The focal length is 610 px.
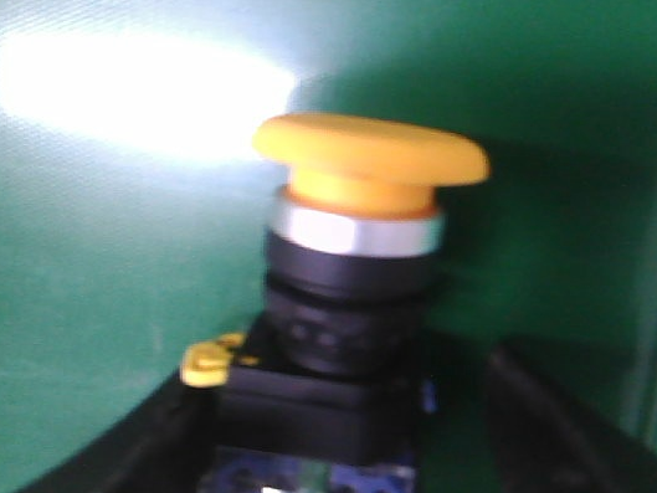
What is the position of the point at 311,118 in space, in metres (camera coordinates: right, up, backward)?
(-0.003, 0.019, -0.089)

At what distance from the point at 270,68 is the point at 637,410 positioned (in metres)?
0.100

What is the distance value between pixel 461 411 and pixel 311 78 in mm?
73

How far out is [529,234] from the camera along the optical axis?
0.118m

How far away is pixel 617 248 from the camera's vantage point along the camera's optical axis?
11.8cm

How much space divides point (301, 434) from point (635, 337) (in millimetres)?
73

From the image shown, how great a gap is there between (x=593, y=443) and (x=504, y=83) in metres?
0.065

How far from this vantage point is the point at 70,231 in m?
0.125

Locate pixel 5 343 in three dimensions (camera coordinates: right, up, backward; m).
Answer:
(-0.067, -0.020, -0.131)

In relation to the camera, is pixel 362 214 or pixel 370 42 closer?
pixel 362 214

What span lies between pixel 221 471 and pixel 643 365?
8.4 centimetres

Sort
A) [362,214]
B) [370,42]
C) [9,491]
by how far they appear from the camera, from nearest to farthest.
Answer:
[362,214] < [370,42] < [9,491]

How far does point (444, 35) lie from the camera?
0.368 ft

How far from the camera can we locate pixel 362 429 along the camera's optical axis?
88 mm

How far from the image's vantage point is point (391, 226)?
85 mm

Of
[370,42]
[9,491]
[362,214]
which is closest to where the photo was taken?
[362,214]

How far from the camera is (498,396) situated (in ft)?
0.338

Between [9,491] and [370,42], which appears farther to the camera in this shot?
[9,491]

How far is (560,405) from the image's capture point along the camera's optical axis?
0.293 ft

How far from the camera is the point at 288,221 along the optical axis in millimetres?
89

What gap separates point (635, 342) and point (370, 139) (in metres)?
0.076

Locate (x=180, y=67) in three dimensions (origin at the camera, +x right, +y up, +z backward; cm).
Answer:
(-2.8, 3.4, -11.6)

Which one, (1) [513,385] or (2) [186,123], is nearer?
(1) [513,385]
